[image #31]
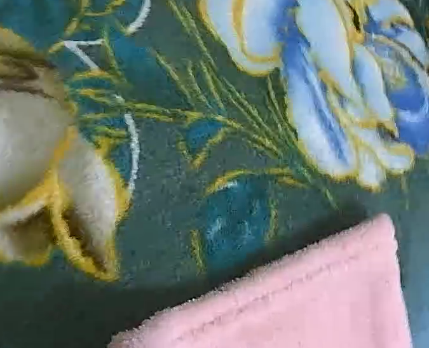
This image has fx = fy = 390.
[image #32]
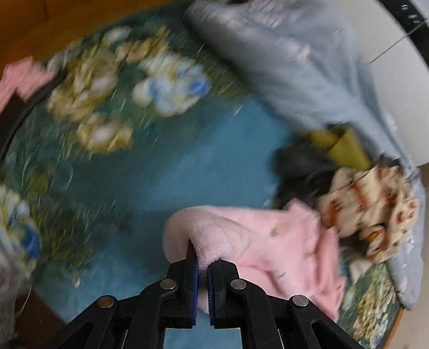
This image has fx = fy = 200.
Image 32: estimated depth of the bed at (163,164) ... 16.0 in
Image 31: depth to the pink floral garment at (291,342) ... 5.3 in
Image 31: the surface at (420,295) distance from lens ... 7.4 in
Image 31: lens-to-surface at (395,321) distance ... 6.5 in
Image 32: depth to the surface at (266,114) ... 20.2 in
